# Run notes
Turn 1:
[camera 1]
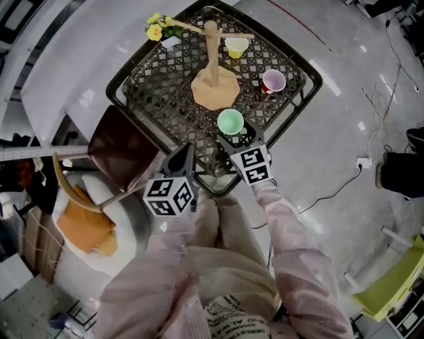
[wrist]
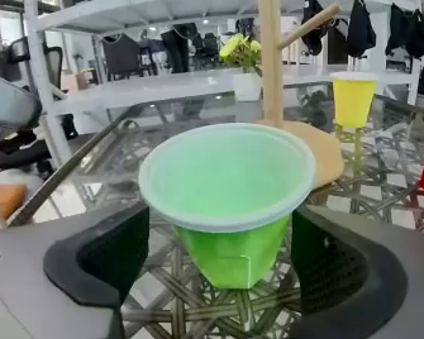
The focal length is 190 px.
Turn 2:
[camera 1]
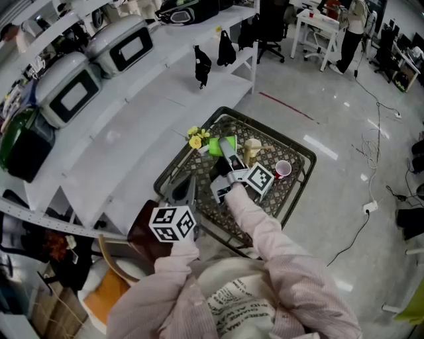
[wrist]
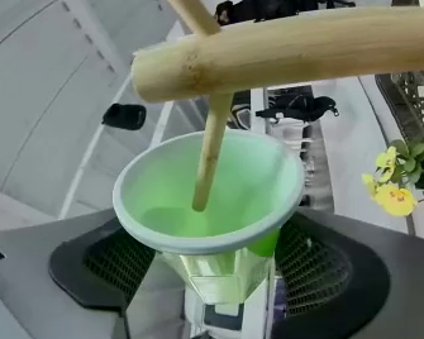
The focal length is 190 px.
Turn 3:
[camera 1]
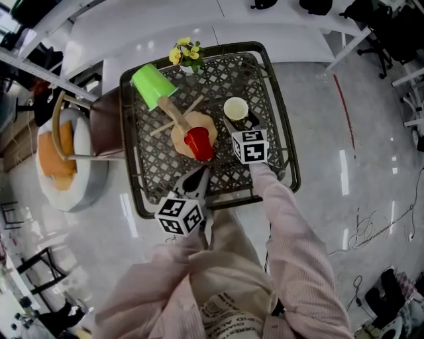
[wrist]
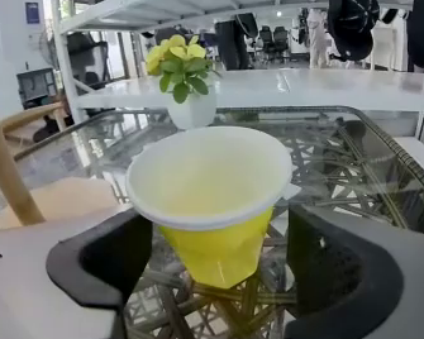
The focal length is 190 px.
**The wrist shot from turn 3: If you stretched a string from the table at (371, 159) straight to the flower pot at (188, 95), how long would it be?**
Looks like 25.6 centimetres.

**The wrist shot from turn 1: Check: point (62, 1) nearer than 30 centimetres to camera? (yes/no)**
No

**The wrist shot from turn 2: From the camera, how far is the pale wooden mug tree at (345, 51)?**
The pale wooden mug tree at (345, 51) sits about 3.9 centimetres away.

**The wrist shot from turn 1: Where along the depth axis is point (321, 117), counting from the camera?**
32.6 centimetres from the camera.

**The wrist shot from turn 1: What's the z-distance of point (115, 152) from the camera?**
I'd say 29.4 centimetres.

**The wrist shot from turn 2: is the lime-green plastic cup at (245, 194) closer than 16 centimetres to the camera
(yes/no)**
Yes

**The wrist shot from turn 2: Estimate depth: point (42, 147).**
It's 147.1 centimetres away.

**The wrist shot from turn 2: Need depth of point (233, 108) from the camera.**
94.0 centimetres, roughly.

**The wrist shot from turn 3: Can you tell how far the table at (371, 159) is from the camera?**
The depth is 19.1 centimetres.

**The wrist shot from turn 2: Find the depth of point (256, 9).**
Around 173.4 centimetres.

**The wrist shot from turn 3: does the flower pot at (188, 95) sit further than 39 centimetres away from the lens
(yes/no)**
No

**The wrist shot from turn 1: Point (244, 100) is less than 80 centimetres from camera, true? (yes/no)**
Yes

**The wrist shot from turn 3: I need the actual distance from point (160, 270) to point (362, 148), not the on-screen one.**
Close to 26.1 centimetres.

